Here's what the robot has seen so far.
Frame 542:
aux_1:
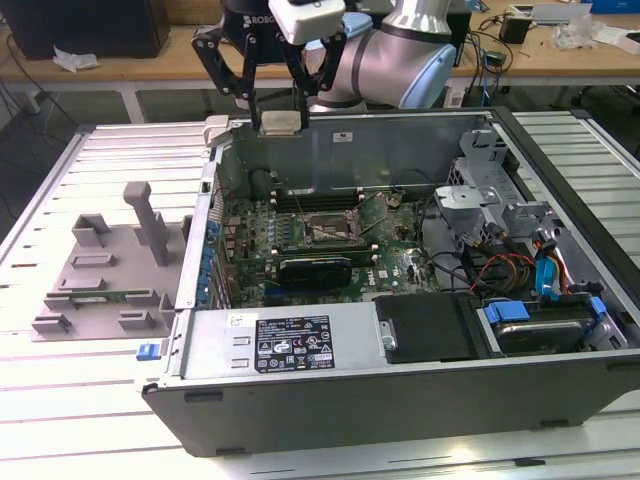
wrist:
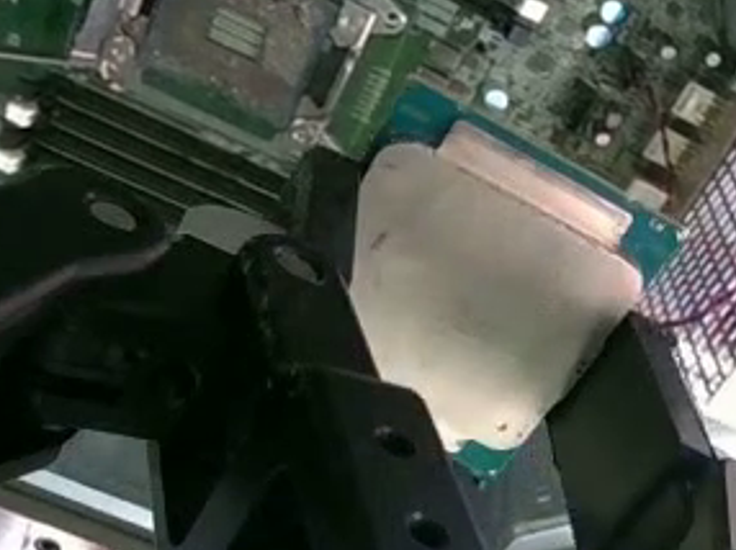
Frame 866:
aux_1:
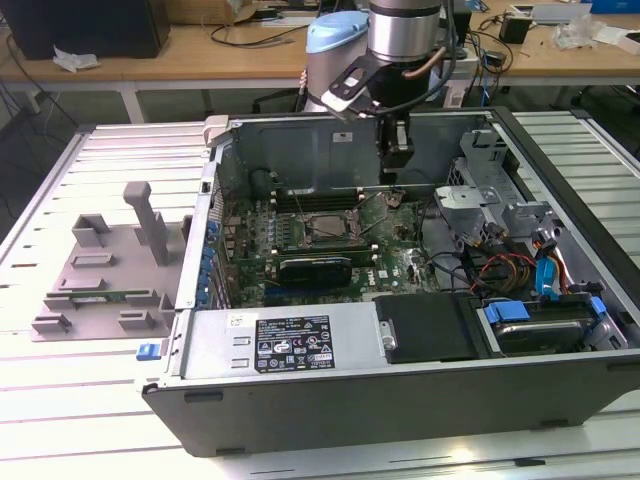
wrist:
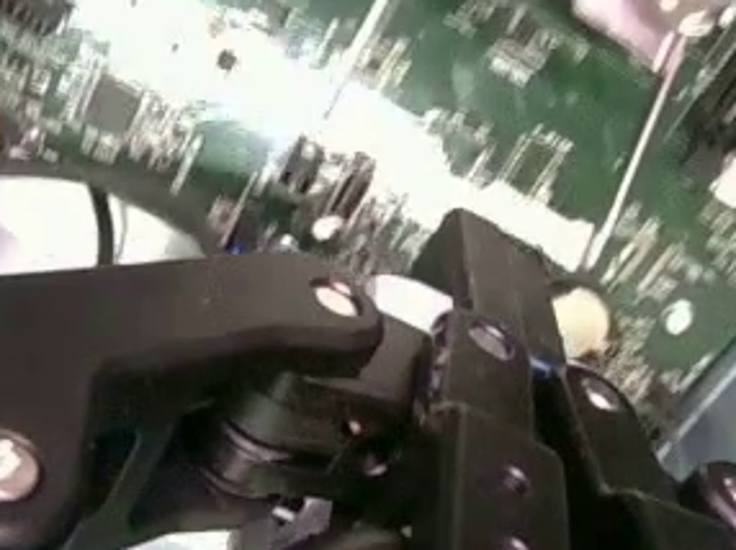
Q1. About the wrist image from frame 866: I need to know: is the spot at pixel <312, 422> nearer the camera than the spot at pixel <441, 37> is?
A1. Yes.

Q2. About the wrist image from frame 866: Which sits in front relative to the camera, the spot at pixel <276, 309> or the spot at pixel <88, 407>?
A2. The spot at pixel <88, 407>.

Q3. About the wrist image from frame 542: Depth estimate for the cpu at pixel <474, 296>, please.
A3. The cpu at pixel <474, 296> sits about 0.149 m away.

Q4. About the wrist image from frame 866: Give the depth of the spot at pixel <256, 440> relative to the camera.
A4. I'd estimate 0.111 m.

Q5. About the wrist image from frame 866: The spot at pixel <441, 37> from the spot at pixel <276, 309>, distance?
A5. I get 0.136 m.

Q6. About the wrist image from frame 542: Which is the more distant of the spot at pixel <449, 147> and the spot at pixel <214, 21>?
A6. I think the spot at pixel <214, 21>.

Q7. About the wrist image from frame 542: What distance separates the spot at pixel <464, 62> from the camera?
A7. 0.366 m or so.

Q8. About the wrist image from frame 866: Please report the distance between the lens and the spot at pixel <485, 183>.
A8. The depth is 0.247 m.

